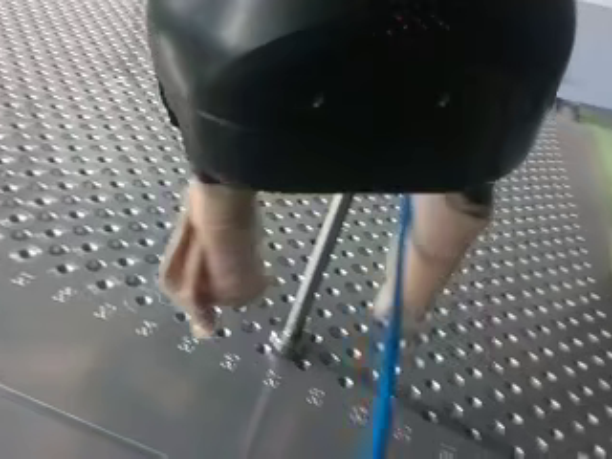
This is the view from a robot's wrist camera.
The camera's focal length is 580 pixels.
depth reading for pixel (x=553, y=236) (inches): 17.3
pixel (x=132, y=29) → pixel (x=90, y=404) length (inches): 17.6
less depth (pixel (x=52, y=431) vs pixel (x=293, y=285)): pixel (x=52, y=431)
